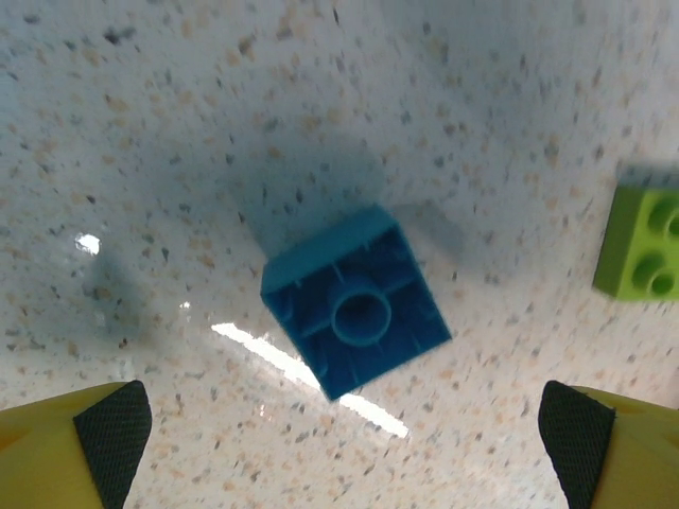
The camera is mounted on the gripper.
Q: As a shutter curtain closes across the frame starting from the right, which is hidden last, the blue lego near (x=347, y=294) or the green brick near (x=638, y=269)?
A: the blue lego
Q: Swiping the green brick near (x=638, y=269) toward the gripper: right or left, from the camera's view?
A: left
